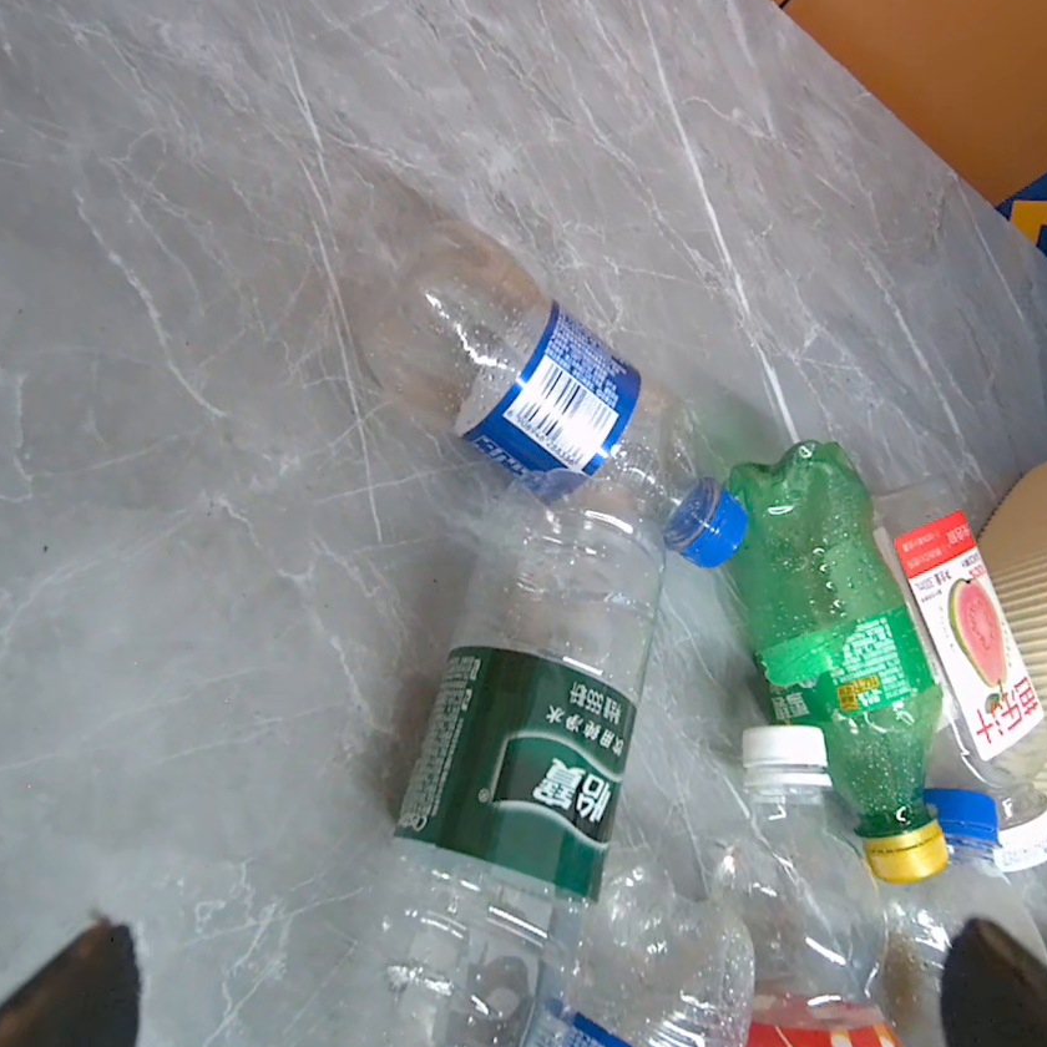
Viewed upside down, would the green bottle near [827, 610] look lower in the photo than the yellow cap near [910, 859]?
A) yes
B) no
A) yes
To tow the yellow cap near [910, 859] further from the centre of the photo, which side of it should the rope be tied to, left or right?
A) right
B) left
A) right
